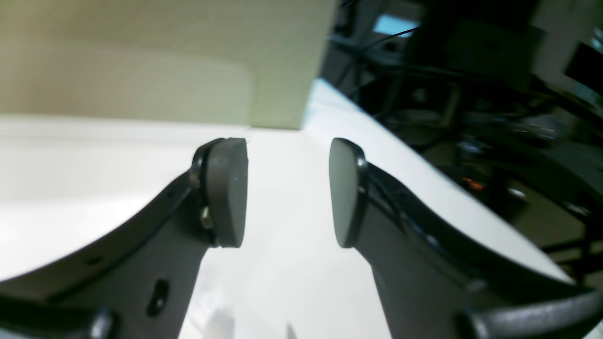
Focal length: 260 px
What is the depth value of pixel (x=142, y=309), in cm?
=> Roughly 6.0cm.
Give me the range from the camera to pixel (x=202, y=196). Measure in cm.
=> Approximately 8.3cm.
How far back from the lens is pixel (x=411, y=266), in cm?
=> About 6.4cm.
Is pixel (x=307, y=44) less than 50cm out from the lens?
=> yes
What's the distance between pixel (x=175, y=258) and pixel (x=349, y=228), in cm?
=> That's roughly 5.5cm.
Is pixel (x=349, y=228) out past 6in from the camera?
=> no
